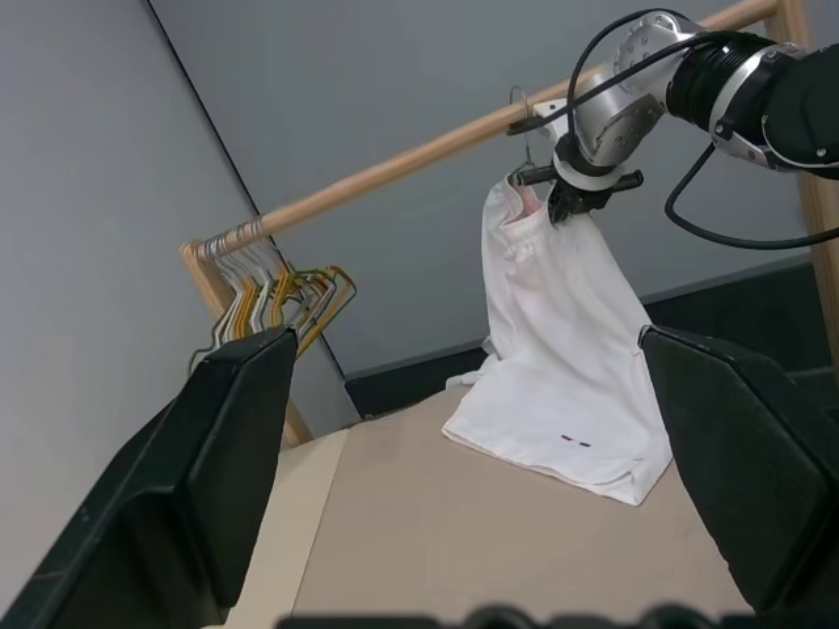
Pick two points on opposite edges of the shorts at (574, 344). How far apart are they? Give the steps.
Actual size ≈ 26.5 cm
Edge pixels: (548, 474), (598, 230)
Size in the image = √((598 − 548)² + (474 − 230)²) = 249 px
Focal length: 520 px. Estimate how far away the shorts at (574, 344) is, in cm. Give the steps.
Distance from the camera = focal length × actual size / size in the image = 520 × 26.5 / 249 = 55.3 cm
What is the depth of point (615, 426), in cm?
50.3
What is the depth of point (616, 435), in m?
0.49
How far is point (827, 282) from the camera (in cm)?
53.2
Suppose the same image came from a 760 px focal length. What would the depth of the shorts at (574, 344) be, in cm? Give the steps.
Distance from the camera = focal length × actual size / size in the image = 760 × 26.5 / 249 = 80.9 cm
